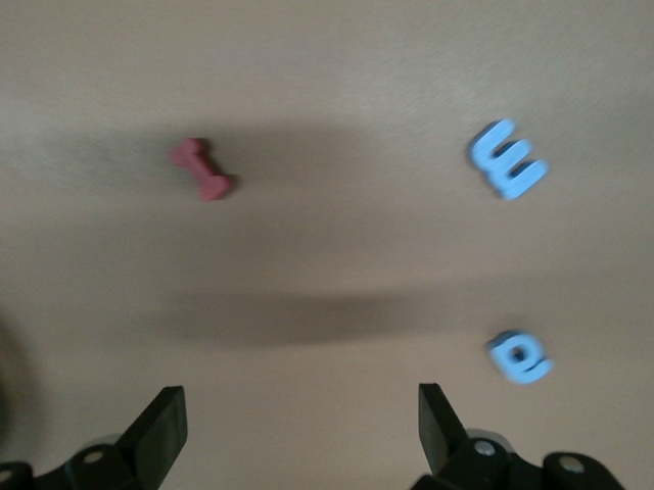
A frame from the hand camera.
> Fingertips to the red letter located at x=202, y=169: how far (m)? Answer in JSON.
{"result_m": 0.120}
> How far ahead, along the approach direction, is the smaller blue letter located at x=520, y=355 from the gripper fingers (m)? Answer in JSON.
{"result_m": 0.063}
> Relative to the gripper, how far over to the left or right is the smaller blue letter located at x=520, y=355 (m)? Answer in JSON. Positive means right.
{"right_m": 0.123}
